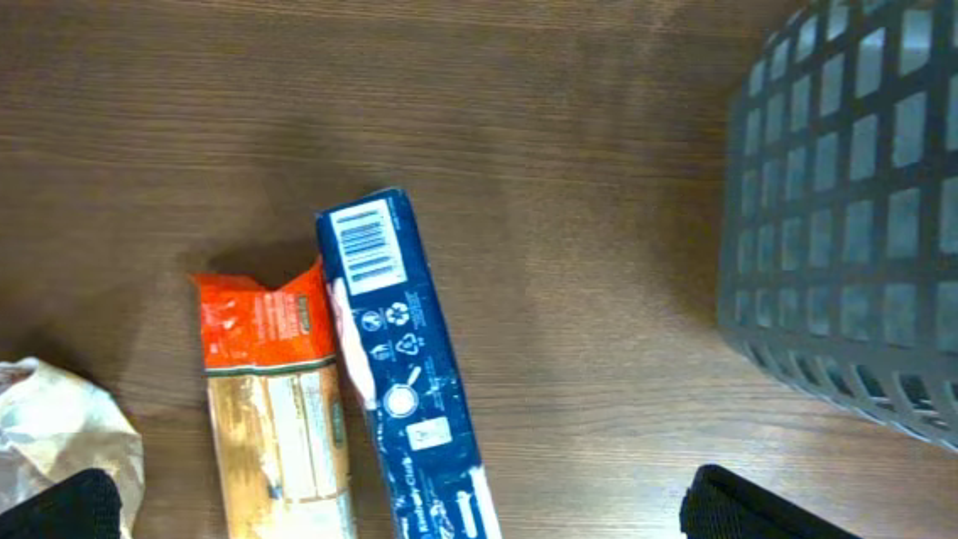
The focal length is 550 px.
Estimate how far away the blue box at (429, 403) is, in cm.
30.0
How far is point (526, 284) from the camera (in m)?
0.370
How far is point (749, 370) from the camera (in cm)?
37.3
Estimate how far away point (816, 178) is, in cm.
25.3
